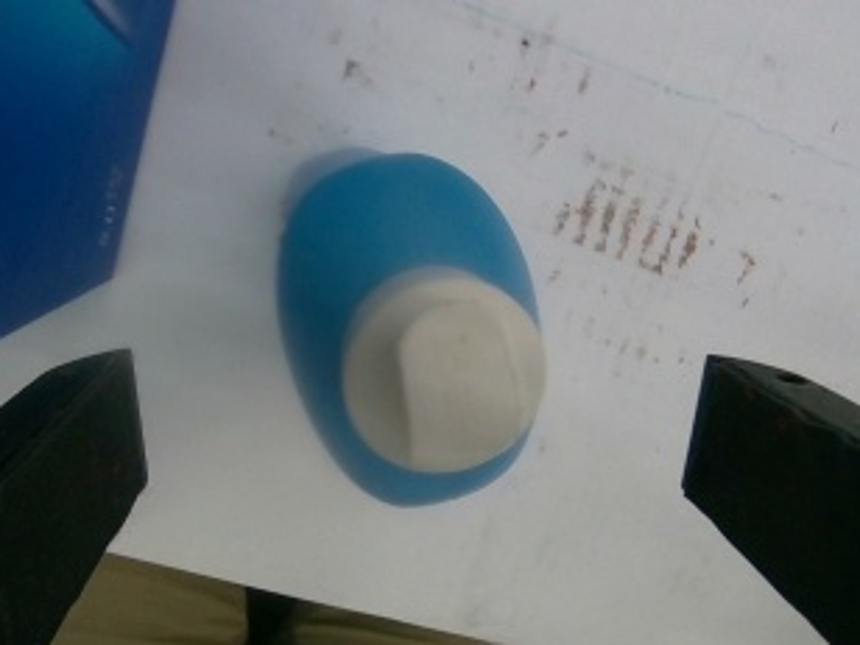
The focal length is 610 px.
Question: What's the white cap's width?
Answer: I'd say 3 cm.

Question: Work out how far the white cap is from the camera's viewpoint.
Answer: Depth: 8 cm.

